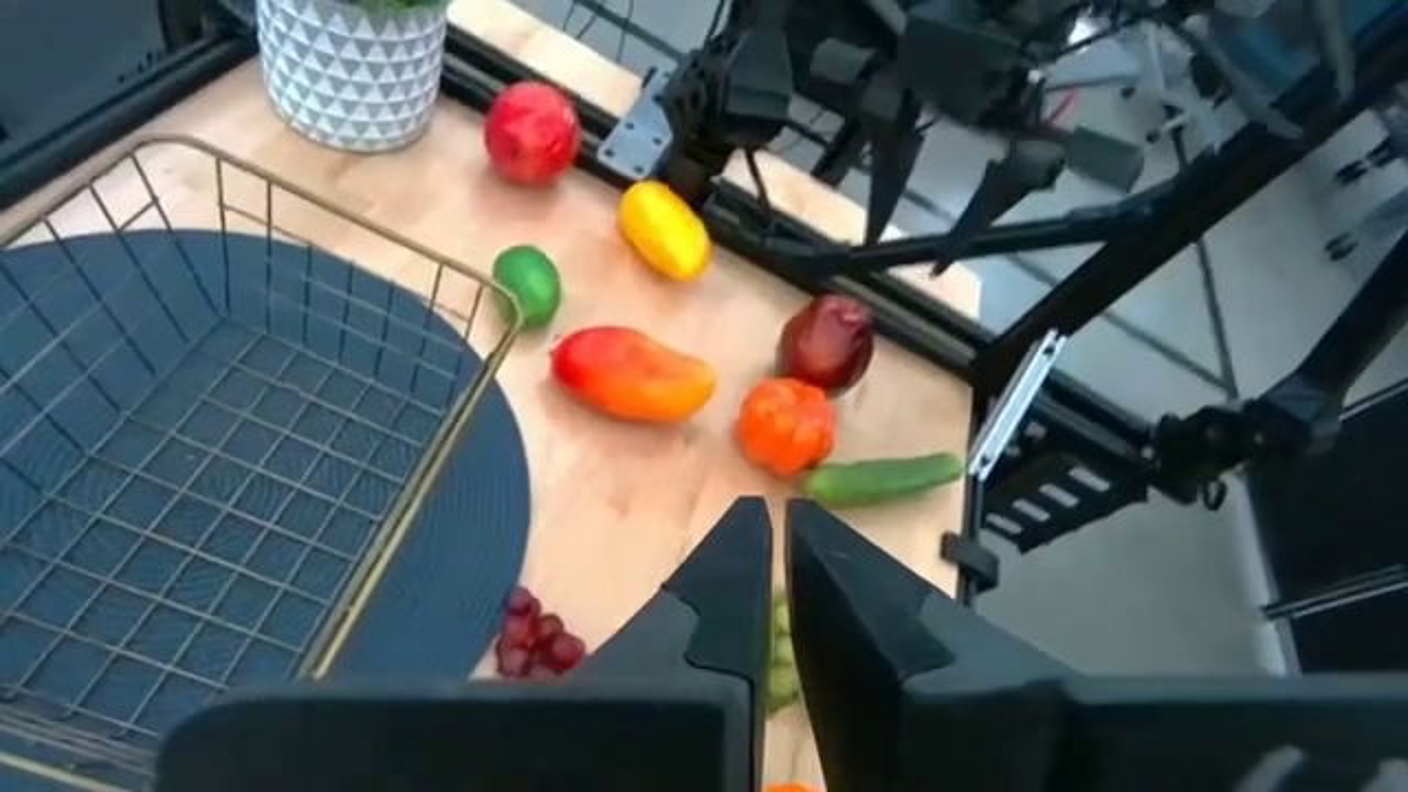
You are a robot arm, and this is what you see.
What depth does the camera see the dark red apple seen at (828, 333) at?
Estimated at 22.8 in.
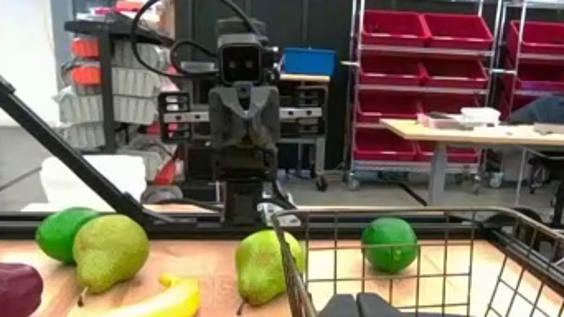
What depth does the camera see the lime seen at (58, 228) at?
Estimated at 24.2 in.
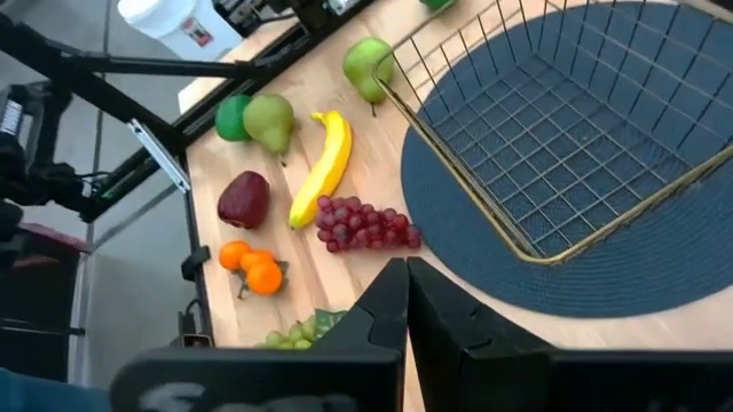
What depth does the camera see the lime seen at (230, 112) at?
Estimated at 23.8 in.
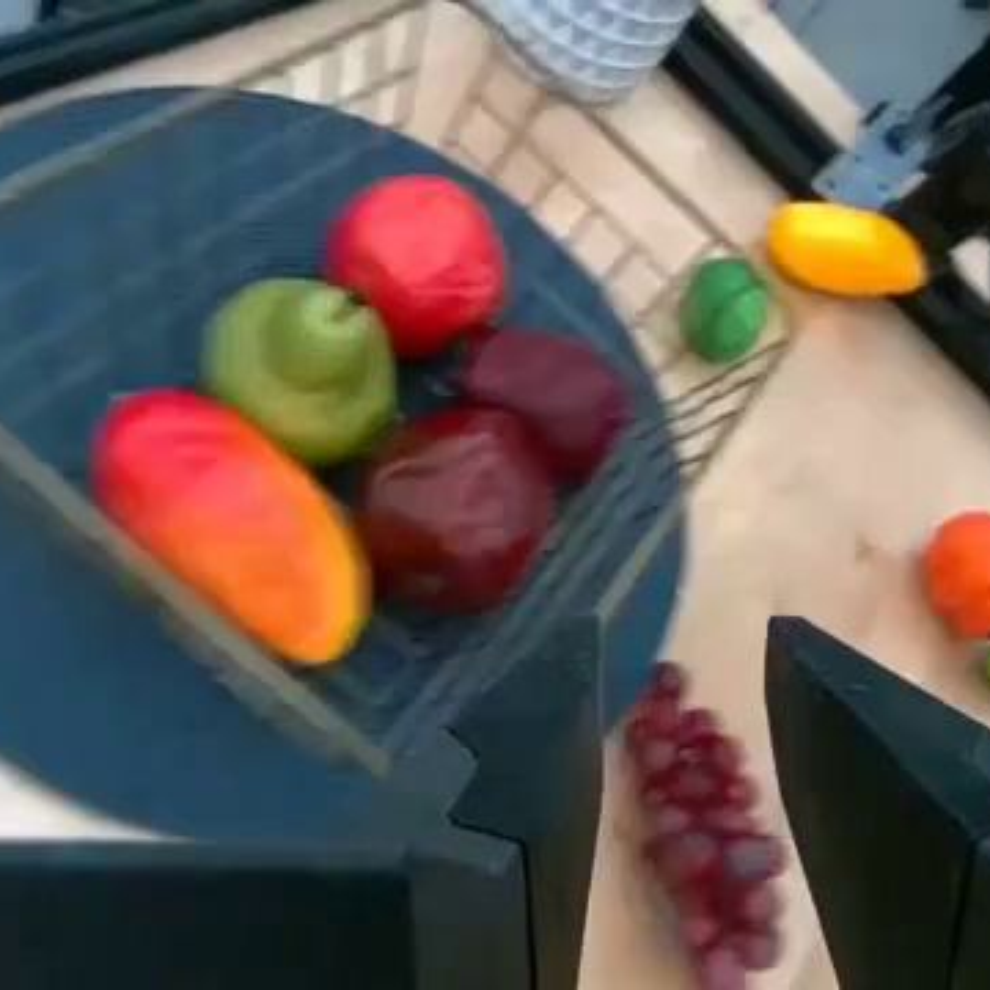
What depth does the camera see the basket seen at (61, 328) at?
Estimated at 14.4 in.
